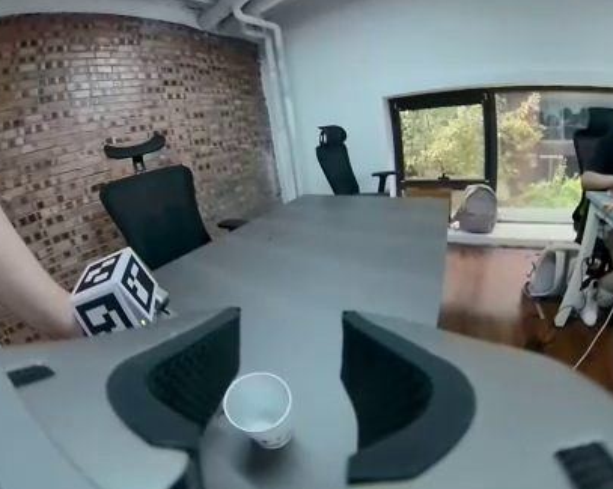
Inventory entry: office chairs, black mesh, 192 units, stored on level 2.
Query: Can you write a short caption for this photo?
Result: A gripper reaches for a small white cup on a grey table in an office with a brick wall.
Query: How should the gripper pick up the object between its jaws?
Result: Close the jaws slowly and gently so its thin sides don't get crushed, and keep it upright in case it holds something.
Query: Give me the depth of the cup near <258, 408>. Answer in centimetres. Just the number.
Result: 25.8
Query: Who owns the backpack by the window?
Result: Can't tell from the photo.
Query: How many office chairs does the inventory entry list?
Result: 192 units
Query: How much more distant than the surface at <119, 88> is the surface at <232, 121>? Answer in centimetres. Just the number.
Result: 81.3
